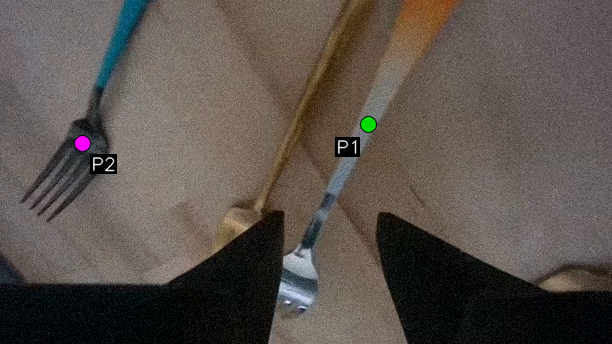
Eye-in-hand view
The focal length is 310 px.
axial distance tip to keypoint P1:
0.8 inches.
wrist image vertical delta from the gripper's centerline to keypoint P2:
Up 0.7 inches.
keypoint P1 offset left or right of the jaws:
Right 0.5 inches.
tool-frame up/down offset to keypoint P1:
Up 1.3 inches.
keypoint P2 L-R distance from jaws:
Left 4.8 inches.
